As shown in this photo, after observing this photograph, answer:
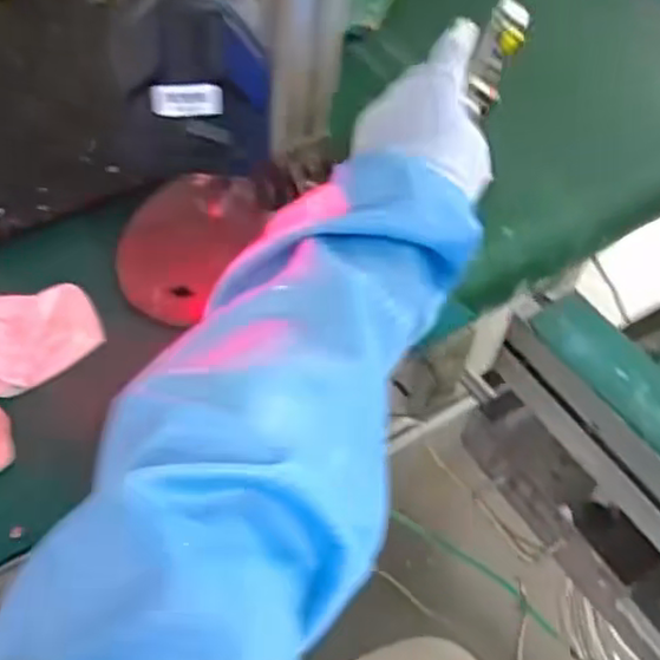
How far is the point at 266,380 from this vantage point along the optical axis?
30.0cm

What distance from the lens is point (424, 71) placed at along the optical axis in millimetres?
471

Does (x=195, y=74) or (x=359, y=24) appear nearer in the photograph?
(x=195, y=74)

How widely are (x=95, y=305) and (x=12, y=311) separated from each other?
0.157ft

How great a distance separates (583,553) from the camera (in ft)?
1.605

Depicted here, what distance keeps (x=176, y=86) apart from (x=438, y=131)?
0.571ft

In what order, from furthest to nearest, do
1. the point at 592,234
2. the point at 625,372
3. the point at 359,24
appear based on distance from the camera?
1. the point at 359,24
2. the point at 592,234
3. the point at 625,372

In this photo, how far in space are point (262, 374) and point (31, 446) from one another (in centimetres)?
18.3

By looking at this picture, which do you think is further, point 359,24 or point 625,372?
point 359,24

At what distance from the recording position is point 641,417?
42.4 cm

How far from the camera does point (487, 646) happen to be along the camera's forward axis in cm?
109.9

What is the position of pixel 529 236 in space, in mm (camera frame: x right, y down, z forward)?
(141, -65, 556)

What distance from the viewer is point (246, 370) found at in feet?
0.995

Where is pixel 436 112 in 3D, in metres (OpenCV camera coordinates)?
(0.060, -0.124, 0.452)

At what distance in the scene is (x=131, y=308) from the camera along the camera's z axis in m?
0.468

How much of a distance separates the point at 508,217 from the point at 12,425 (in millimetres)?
361

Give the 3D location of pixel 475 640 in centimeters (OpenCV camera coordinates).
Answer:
(21.0, 45.2, 110.5)

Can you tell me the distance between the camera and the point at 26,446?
41.2 cm

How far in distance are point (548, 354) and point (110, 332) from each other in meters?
0.261

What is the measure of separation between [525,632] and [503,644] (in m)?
0.038

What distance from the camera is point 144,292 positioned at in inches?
18.56

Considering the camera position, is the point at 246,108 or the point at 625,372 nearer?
the point at 246,108

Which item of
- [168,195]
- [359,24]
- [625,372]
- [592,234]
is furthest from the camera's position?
[359,24]
